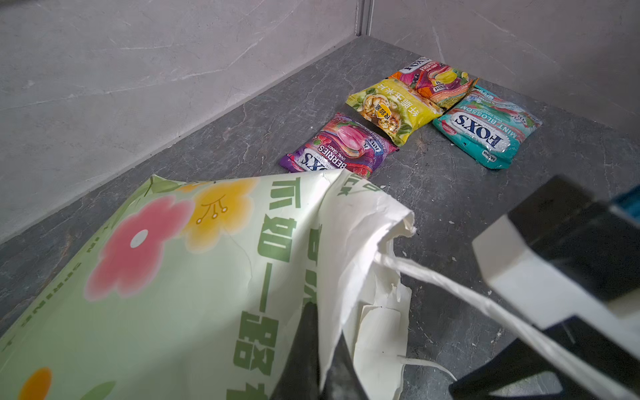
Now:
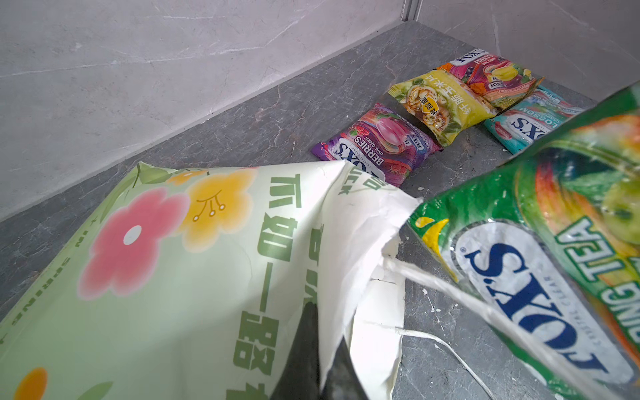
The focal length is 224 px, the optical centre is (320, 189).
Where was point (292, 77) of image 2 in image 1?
[256, 95]
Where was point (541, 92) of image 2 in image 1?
[478, 91]
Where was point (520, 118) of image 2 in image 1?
[461, 115]
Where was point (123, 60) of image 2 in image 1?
[81, 93]
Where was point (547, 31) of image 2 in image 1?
[478, 38]
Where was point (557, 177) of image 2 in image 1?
moved
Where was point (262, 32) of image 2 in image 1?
[223, 56]
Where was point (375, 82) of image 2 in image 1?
[335, 93]
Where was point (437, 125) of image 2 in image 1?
[391, 128]
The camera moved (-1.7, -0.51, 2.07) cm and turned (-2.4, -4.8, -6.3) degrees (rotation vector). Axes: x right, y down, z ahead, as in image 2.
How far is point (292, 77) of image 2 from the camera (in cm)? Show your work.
Match in image 1: (256, 95)
Lens distortion: small, but non-square pixels can throw off triangulation
Depth ≈ 47.3 cm
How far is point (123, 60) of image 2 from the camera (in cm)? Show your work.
Match in image 1: (81, 93)
Lens distortion: small, but non-square pixels can throw off triangulation
Depth ≈ 32.2 cm
